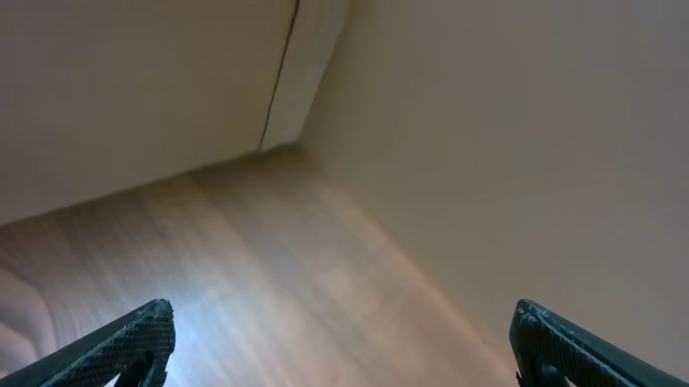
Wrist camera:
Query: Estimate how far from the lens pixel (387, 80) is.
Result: Close to 25.1 in.
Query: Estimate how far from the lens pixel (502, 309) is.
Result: Close to 24.7 in.
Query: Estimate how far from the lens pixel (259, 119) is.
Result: Close to 28.9 in.
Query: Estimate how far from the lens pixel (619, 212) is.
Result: Close to 17.8 in.
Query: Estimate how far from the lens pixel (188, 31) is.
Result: Close to 19.5 in.
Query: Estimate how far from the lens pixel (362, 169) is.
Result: Close to 29.9 in.
